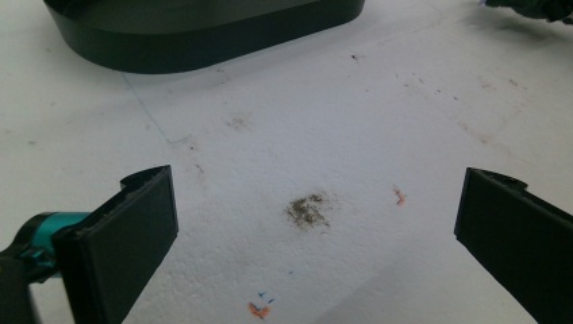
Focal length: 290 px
(1) In this picture, how far from the camera is the surface at x=149, y=200? (Unit: cm)
Solution: 7.5 centimeters
(2) Measure how far the surface at x=237, y=35 and the surface at x=46, y=290 are from each other. (Unit: cm)
Solution: 18.5 centimeters
(3) Is the surface at x=283, y=284 nearer the camera than the surface at x=435, y=26 is?
Solution: yes
